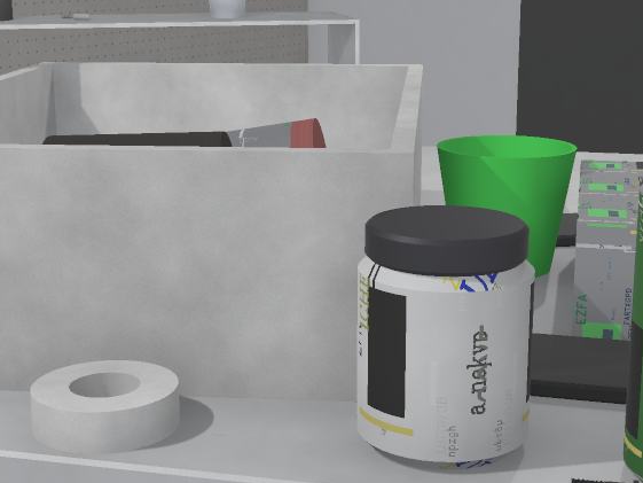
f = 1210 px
Question: Quick sanity check: the jar located at (445, 335) more than 90 centimeters out from the camera? Answer yes or no.
Answer: no

Question: farther from camera: the point at (430, 160) than the cup located at (511, 182)? Answer yes or no.
Answer: yes

Question: Is the point at (398, 224) in excess of 110 centimeters from the lens? Answer yes or no.
Answer: no

Question: Tell me if the point at (78, 459) is nearer to the camera than 100 centimeters. Answer yes or no.
Answer: yes

Question: which one closer to camera, the point at (629, 475) or the point at (68, 329)?
Answer: The point at (629, 475).

Question: Could you estimate how far the point at (155, 427) is from the camera (cm)?
Answer: Roughly 52.9 centimeters from the viewpoint.

